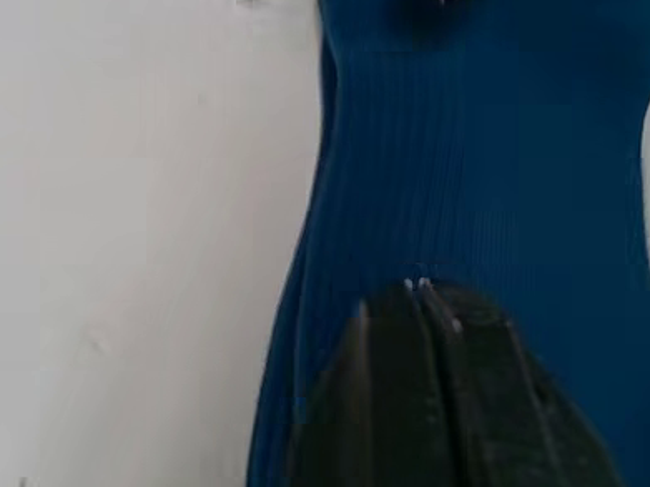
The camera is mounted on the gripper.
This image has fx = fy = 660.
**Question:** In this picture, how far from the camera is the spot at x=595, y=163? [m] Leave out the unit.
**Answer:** 0.143

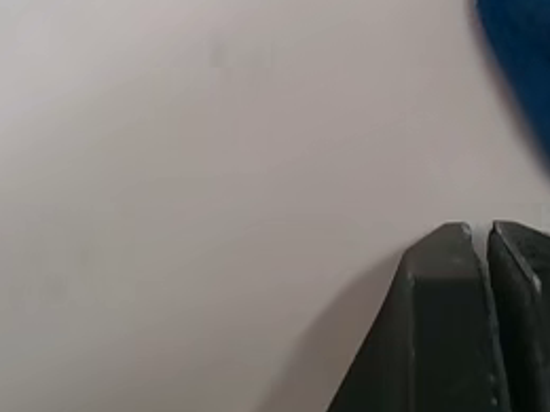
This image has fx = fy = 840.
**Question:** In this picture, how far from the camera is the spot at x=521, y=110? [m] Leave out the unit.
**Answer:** 0.106

